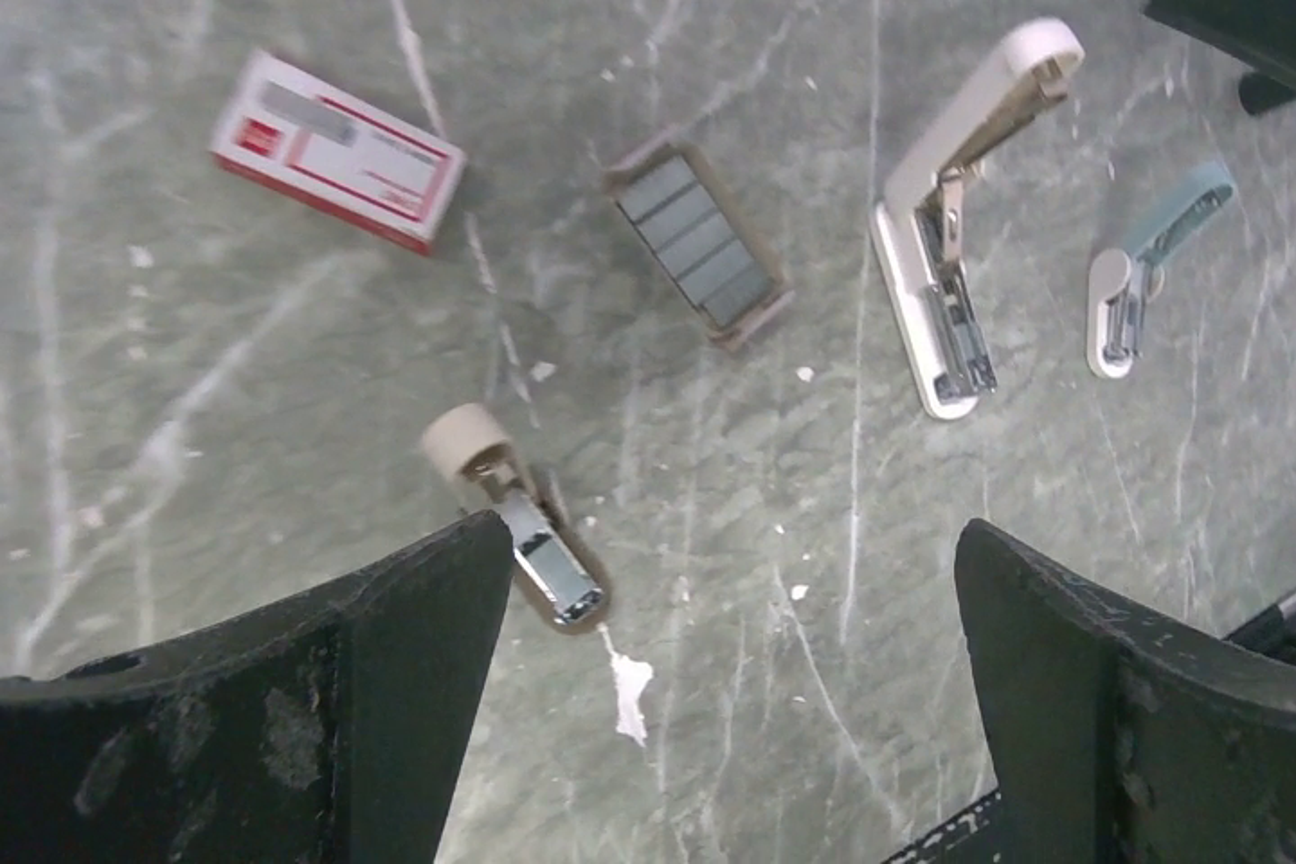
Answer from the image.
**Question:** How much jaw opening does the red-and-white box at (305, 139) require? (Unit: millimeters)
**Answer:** about 39 mm

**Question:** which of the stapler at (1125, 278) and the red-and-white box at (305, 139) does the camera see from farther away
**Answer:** the stapler

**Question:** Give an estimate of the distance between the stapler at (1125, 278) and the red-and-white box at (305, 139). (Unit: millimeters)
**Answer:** about 364 mm

